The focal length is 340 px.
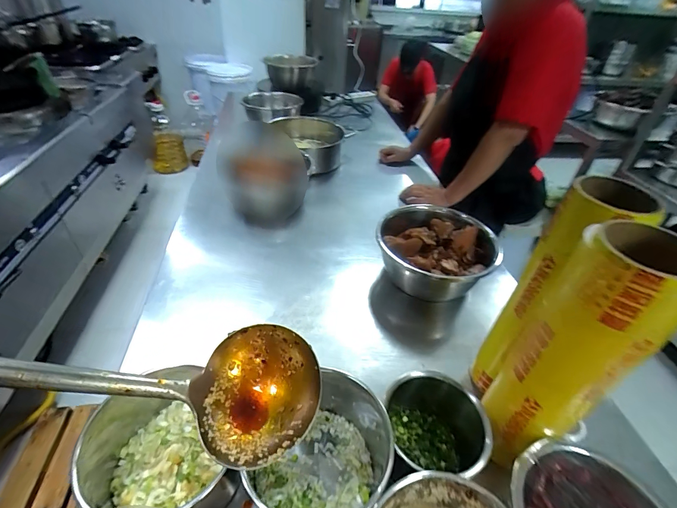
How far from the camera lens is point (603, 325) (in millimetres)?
312

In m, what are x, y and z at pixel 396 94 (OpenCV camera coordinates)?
(0.419, -1.148, 2.476)

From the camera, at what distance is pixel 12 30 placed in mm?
1636

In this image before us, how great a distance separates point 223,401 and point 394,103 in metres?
2.539

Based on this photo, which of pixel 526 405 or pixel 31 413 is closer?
pixel 526 405

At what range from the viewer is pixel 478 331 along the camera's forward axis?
0.660 meters

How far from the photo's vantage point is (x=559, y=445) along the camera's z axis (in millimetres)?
415

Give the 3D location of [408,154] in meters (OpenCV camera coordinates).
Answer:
(0.259, -0.364, 1.260)

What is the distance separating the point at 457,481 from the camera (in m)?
0.381

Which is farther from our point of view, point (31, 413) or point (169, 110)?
point (169, 110)

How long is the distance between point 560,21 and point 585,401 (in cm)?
65.5

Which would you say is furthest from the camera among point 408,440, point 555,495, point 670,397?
point 670,397

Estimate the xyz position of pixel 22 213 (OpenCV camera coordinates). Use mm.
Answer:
(-1020, -132, 1109)

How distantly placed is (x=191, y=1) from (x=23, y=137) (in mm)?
1439

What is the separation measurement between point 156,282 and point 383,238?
80.27 inches

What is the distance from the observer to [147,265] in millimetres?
2282

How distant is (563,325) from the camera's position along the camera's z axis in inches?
14.15

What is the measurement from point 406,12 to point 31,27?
2.120 metres

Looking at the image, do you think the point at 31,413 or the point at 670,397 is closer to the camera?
the point at 31,413

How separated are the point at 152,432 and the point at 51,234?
1.089 m

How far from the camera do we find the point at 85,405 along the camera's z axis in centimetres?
124.5

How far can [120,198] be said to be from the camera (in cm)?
173.5

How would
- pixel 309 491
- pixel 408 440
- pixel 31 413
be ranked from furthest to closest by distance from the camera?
pixel 31 413 → pixel 408 440 → pixel 309 491
